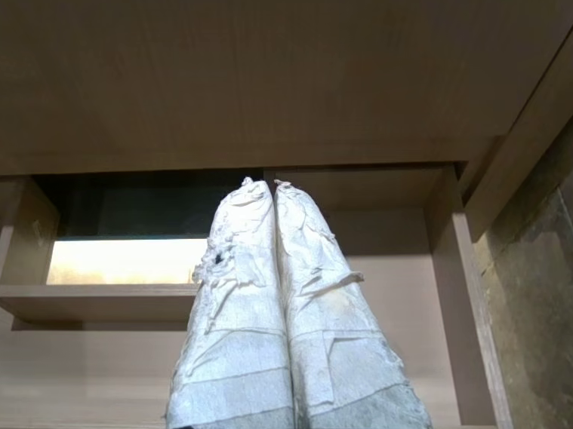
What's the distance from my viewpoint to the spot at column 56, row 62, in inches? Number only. 18.7
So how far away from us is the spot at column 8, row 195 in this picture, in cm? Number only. 72.2
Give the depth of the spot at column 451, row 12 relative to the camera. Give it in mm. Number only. 459
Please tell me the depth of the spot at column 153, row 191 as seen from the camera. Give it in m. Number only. 0.871
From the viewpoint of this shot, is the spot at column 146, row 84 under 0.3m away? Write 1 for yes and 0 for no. 0
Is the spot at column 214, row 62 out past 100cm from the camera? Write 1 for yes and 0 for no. 0
